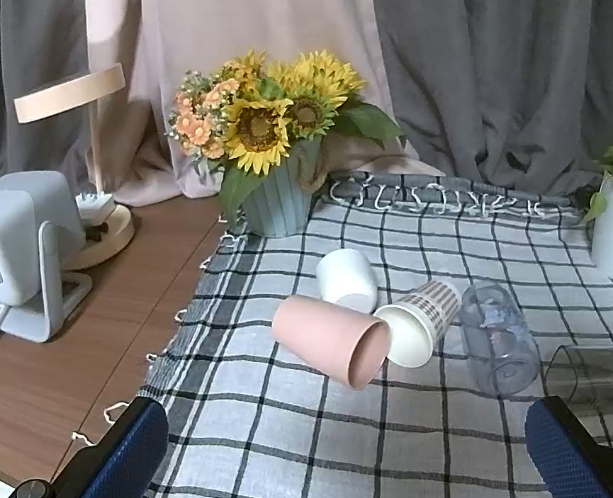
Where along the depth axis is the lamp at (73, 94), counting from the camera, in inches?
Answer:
19.3 in
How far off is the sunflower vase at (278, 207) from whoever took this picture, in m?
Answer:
0.630 m
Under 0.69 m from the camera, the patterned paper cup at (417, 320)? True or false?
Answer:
True
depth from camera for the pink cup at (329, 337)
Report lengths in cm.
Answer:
39.2 cm
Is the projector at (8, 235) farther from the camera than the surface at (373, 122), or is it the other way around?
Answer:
The surface at (373, 122)
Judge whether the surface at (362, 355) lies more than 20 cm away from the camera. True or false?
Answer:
True
